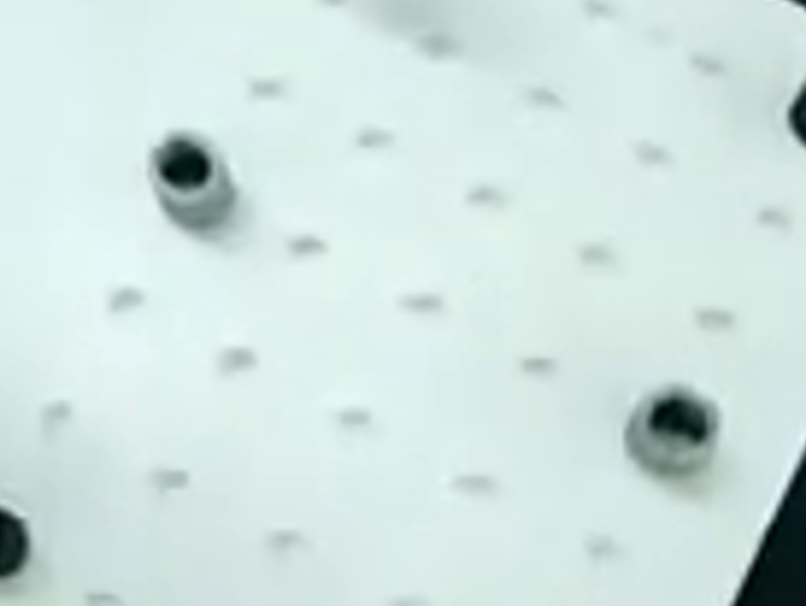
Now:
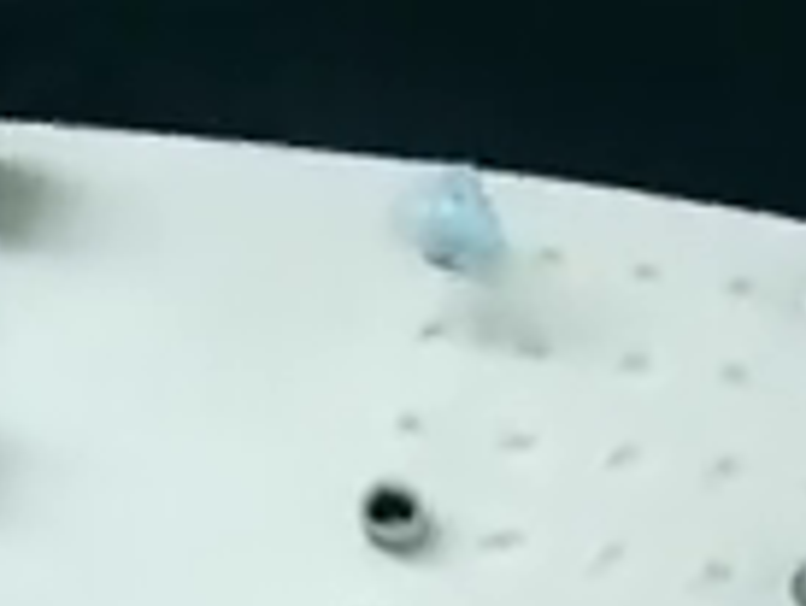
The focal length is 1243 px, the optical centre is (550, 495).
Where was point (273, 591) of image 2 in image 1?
[38, 228]
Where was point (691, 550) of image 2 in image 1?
[521, 332]
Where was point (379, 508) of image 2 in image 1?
[174, 162]
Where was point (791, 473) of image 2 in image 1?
[680, 288]
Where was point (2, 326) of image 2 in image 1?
out of view
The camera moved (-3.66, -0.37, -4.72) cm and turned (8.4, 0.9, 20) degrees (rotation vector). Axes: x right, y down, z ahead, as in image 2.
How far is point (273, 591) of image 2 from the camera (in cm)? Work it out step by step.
Match in image 1: (38, 228)
Lens distortion: too large to triangulate
Estimated depth ~ 22.6 cm
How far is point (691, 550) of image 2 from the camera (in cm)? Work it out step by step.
Match in image 1: (521, 332)
Lens distortion: small
With the camera's turn undone = (521, 332) rotated by (-8.4, -0.9, -20) degrees = (480, 534)
Shift in x = 480 - 691 = -211 px
Pixels from centre = 480 - 550 = -70 px
Depth = (focal length * move right - pixels from centre * move ahead) / shift = (1243 * (-3.66) - (-70) * (-4.72)) / (-211) = (-4549.38 - 330.4) / (-211) = -4879.78 / (-211) = 23.1 cm
